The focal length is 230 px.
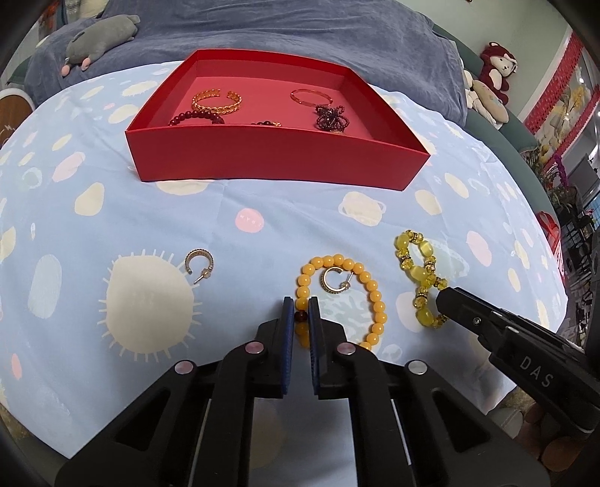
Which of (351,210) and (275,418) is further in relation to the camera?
(351,210)

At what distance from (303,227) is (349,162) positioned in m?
0.065

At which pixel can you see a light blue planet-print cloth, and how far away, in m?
(262,221), 0.154 m

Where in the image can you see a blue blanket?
(300,33)

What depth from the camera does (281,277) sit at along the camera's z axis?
13.6 cm

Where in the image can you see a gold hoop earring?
[335, 280]

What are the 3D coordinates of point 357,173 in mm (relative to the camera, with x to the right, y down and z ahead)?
(47, -58, 182)

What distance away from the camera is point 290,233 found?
15.4cm

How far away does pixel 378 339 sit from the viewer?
4.97 inches

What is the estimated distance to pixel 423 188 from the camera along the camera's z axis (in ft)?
0.741

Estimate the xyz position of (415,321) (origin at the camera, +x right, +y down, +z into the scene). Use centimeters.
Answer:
(8.0, 5.4, 14.0)

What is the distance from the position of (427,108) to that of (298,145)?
3.548 feet

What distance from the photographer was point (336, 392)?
0.220 ft

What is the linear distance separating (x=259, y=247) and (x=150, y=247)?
0.237 ft

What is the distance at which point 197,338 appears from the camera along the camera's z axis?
0.349ft

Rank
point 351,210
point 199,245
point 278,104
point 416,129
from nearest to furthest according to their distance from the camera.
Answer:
point 199,245
point 351,210
point 278,104
point 416,129

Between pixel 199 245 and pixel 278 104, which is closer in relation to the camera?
pixel 199 245

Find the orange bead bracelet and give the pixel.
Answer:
[369,290]

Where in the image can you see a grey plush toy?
[99,36]

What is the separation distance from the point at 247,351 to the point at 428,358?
0.408ft

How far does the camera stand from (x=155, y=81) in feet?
0.815

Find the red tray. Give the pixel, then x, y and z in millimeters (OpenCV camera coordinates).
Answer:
(270, 160), at (-22, -60, 158)

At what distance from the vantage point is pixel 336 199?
0.592ft
